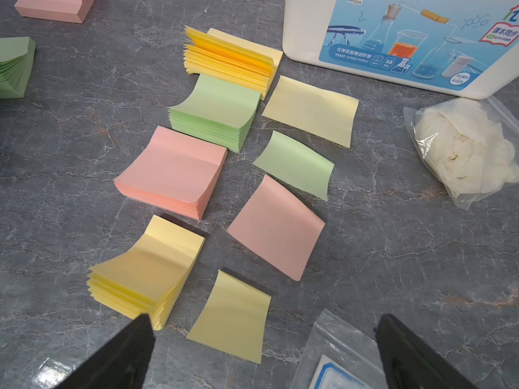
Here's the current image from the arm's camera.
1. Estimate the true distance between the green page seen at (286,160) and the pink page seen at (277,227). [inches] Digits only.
2.9
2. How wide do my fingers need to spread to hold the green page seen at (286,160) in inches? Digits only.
1.7
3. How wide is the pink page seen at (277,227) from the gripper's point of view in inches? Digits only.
3.0
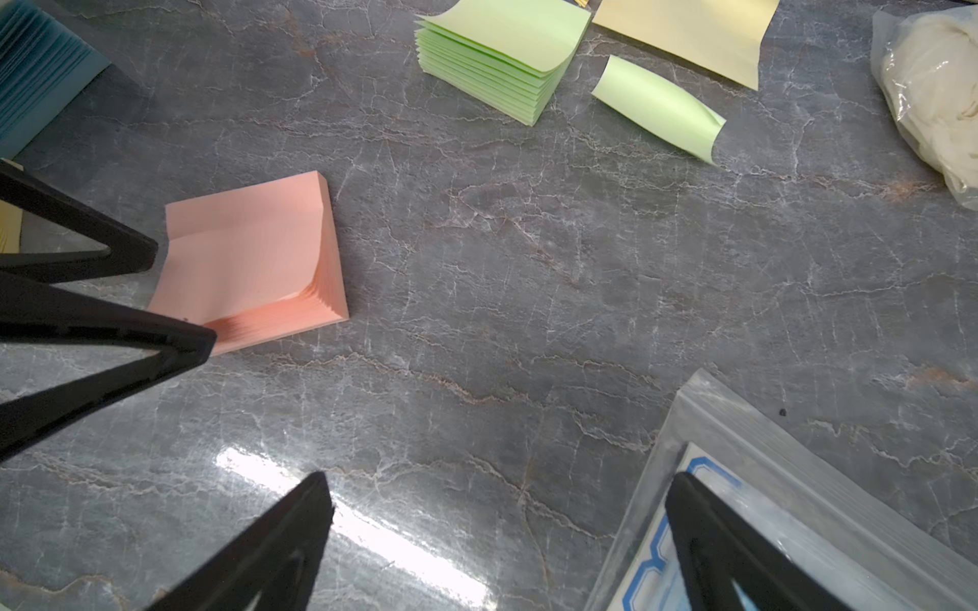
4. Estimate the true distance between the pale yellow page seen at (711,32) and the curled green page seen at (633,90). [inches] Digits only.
2.8
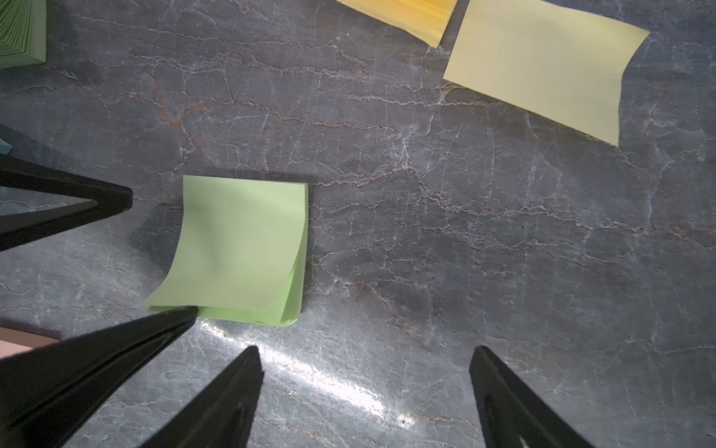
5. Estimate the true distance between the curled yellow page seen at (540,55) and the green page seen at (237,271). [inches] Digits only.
8.9
